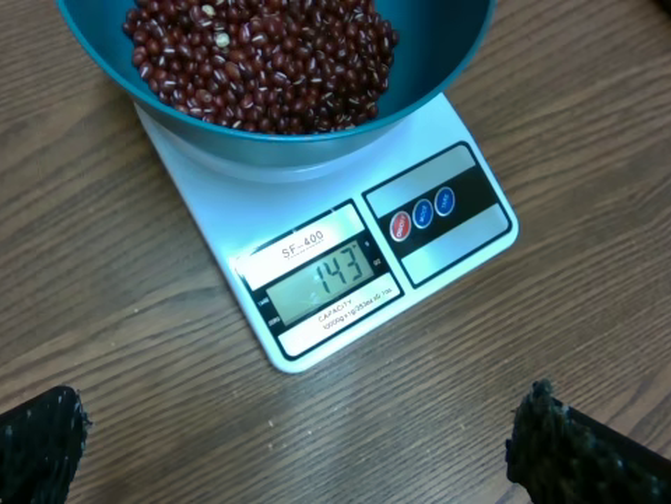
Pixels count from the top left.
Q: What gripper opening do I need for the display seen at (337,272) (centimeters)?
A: 2.1 centimeters
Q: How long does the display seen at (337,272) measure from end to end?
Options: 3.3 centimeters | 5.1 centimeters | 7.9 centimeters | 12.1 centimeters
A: 5.1 centimeters
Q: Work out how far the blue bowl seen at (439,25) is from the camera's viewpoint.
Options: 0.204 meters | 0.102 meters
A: 0.204 meters
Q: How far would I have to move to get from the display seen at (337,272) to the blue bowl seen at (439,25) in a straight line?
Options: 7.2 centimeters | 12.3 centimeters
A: 12.3 centimeters
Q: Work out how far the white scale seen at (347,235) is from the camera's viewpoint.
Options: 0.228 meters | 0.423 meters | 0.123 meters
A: 0.228 meters
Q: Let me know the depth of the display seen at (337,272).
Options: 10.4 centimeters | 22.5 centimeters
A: 22.5 centimeters
